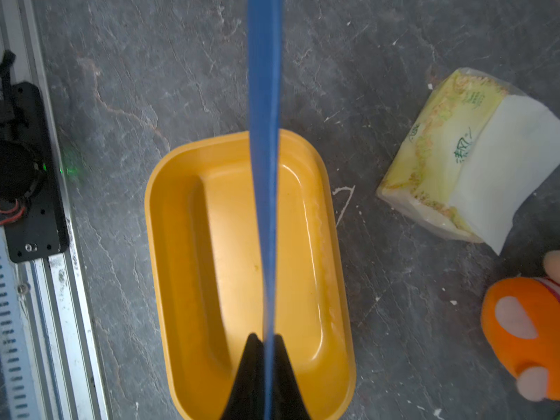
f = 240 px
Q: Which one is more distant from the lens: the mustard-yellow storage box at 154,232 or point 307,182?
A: Point 307,182
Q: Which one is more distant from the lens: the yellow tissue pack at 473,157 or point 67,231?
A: Point 67,231
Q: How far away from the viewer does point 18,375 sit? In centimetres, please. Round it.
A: Roughly 28 cm
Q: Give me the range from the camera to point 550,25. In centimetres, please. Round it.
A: Roughly 25 cm
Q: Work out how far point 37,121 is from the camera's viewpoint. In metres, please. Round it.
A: Roughly 0.27 m
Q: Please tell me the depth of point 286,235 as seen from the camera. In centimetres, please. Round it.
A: Roughly 26 cm
